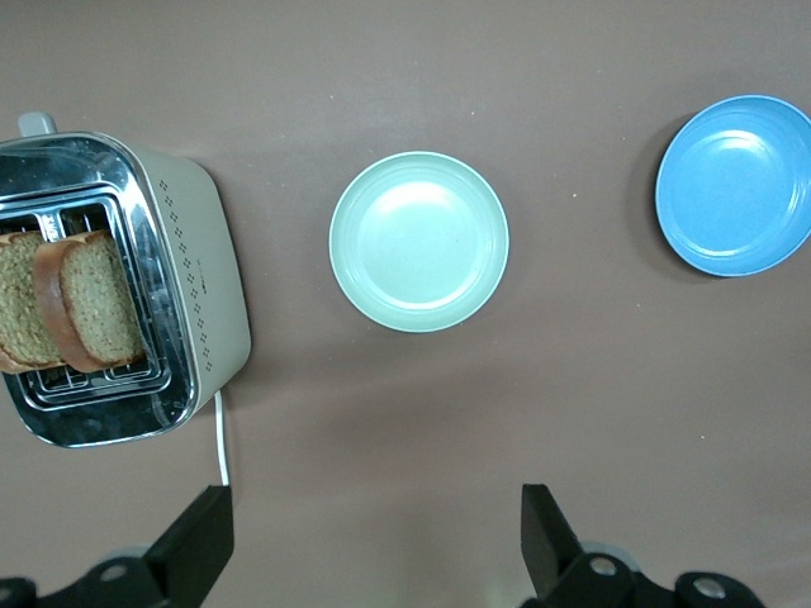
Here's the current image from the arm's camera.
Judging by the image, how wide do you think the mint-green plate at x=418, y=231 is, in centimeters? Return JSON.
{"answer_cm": 19.8}
